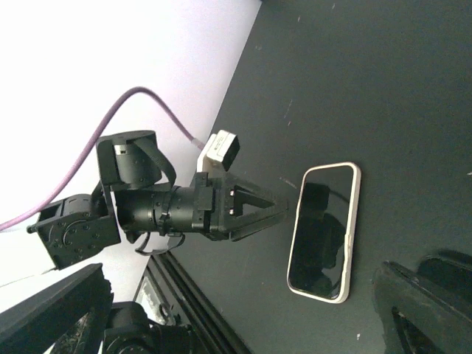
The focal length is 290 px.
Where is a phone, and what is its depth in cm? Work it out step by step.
Position in the image: (318, 273)
Endpoints: (316, 298), (330, 164)
Size in pixels = sqrt((330 - 316)^2 + (298 - 164)^2) = 135 px
True size ≈ 15.5 cm
Distance from the camera = focal length * true size / size in pixels = 290 * 15.5 / 135 = 33.3 cm
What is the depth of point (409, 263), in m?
0.250
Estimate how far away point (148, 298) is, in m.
0.658
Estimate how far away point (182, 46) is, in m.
0.693
